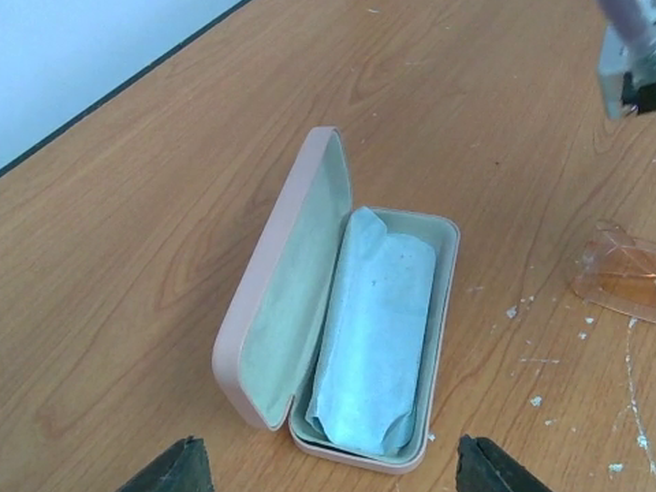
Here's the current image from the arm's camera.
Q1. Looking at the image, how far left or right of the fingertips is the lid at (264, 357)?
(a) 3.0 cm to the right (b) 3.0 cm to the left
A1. b

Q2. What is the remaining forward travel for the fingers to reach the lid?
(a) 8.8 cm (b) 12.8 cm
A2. b

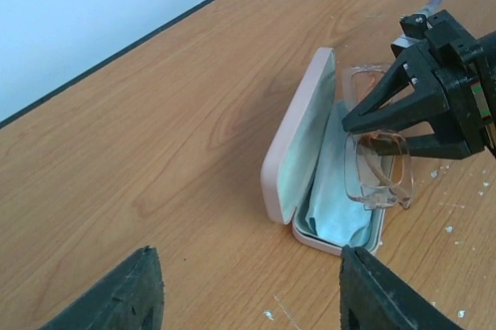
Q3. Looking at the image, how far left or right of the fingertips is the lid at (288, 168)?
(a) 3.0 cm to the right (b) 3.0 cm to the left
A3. a

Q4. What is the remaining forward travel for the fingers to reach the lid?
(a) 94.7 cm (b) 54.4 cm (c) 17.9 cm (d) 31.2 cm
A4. c

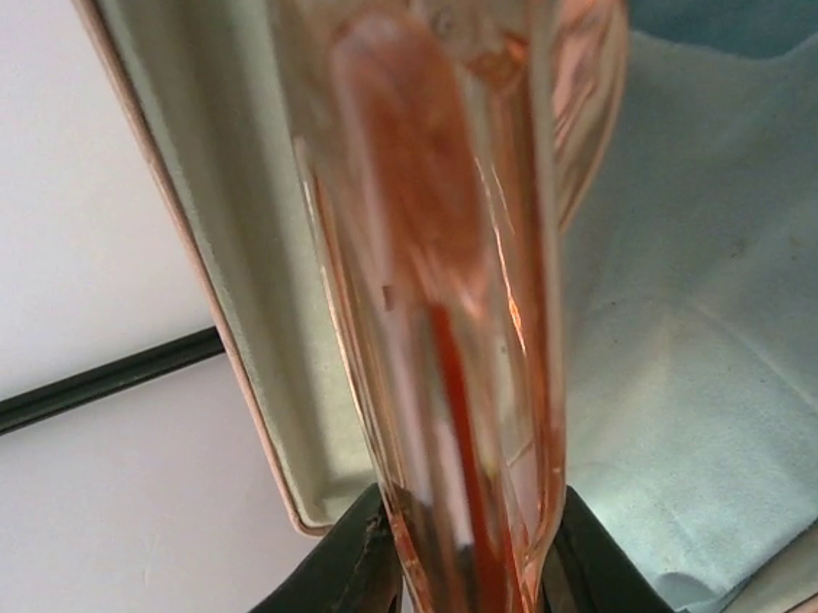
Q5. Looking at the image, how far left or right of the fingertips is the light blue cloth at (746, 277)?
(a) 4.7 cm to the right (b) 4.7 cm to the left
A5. a

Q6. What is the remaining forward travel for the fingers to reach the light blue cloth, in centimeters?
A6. 2.1 cm

